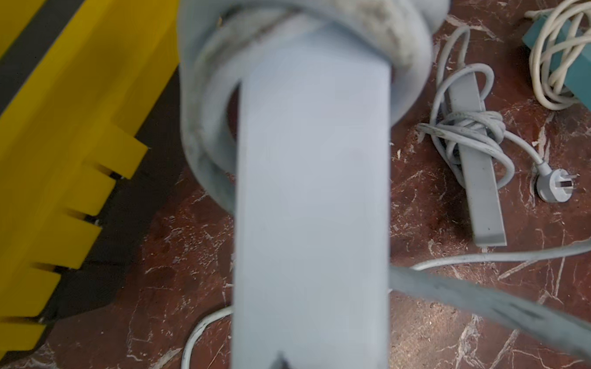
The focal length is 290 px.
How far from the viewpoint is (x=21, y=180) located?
14.3 cm

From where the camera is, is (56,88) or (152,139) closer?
(56,88)

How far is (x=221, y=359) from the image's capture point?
27.9 cm

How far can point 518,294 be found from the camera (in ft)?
1.031

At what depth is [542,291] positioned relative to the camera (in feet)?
1.039

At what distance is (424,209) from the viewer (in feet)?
1.089

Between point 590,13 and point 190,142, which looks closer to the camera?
point 190,142

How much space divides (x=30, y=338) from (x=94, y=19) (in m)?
0.158

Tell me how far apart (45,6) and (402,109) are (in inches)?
7.48

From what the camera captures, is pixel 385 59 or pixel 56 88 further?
pixel 56 88

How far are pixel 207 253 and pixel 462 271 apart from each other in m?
0.277

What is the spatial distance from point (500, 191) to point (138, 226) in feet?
1.300

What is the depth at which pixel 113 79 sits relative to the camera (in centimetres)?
16.8

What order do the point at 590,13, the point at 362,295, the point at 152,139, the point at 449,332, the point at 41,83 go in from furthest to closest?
the point at 590,13
the point at 449,332
the point at 152,139
the point at 41,83
the point at 362,295

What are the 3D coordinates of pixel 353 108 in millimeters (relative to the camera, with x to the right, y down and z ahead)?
(10, -12, 51)

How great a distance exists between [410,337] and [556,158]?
28.3 centimetres

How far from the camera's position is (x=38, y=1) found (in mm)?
176

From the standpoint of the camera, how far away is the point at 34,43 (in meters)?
0.153

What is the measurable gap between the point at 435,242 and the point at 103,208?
12.22 inches

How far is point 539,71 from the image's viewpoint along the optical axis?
0.347 metres

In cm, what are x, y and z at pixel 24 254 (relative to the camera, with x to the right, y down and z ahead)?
(-13.2, 3.3, 14.8)

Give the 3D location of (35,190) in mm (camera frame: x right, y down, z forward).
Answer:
(-126, 3, 149)

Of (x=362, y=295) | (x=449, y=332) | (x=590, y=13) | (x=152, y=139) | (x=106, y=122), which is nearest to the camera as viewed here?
(x=362, y=295)
